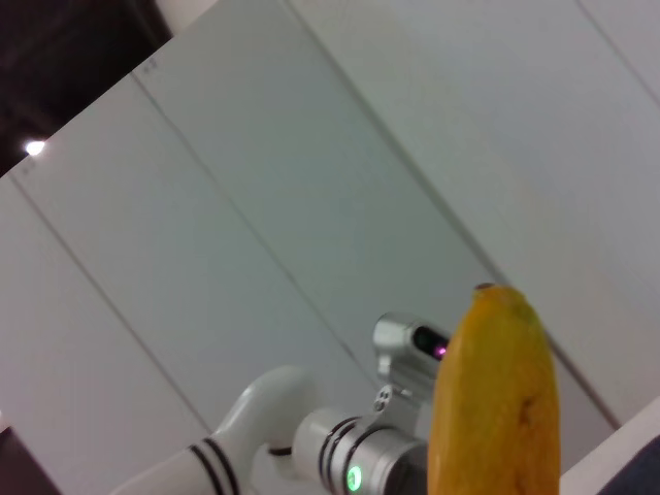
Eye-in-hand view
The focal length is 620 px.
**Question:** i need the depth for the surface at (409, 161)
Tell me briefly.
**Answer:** 4.5 feet.

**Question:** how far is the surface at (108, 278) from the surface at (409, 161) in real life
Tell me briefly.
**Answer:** Somewhere around 2.4 feet.

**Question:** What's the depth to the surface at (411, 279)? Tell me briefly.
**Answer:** Depth: 4.6 feet.

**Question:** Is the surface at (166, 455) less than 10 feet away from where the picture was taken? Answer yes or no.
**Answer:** Yes.

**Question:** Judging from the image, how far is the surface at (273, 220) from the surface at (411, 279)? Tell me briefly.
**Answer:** About 1.1 feet.

